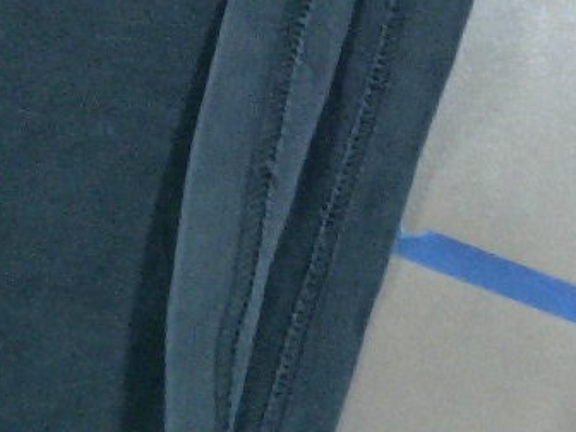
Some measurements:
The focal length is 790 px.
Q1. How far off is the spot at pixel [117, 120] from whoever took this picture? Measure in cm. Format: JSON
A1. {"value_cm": 21.0}

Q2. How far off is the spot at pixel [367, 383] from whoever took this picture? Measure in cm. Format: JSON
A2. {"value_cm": 21.8}

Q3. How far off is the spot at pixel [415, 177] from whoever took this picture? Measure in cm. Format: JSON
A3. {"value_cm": 22.1}

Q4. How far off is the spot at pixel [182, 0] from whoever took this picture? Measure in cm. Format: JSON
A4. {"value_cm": 21.2}

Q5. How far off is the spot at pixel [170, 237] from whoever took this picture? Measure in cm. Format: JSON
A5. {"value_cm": 20.9}

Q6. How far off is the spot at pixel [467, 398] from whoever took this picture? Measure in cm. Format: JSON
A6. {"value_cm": 21.9}

